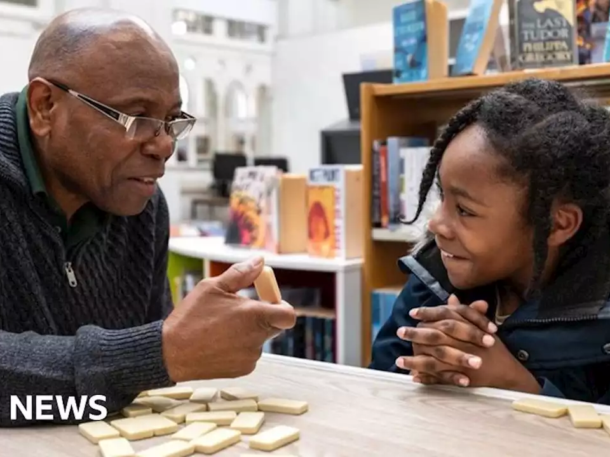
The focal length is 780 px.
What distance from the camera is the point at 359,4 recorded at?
6.25 metres

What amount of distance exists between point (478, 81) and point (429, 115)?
47 cm

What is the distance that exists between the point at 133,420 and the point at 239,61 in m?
5.27

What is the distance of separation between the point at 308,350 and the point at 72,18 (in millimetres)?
1703

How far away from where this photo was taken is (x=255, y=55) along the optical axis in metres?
6.06

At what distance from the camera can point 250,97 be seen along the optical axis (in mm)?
6129

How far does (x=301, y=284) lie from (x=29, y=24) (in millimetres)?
2762

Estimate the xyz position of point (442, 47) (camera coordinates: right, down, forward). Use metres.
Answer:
(0.43, -0.56, 2.43)

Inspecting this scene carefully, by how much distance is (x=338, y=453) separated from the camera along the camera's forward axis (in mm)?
817

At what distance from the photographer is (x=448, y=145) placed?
4.07ft

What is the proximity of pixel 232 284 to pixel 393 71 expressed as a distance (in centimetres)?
188

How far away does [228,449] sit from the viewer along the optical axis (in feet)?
2.77

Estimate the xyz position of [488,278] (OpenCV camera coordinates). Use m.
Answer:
(0.28, 0.08, 1.21)

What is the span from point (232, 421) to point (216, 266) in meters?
1.96

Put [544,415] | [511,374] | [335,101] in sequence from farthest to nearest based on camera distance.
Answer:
[335,101], [511,374], [544,415]

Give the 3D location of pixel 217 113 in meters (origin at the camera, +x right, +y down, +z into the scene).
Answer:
(-0.67, -0.88, 5.91)

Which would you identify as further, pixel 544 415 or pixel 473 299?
pixel 473 299

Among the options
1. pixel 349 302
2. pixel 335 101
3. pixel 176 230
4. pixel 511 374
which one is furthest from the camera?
pixel 335 101

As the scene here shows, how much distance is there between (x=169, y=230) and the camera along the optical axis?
1.54 metres

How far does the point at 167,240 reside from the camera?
153 cm

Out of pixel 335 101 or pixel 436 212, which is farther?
pixel 335 101

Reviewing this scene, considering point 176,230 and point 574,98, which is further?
point 176,230

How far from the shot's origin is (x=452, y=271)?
3.97 feet
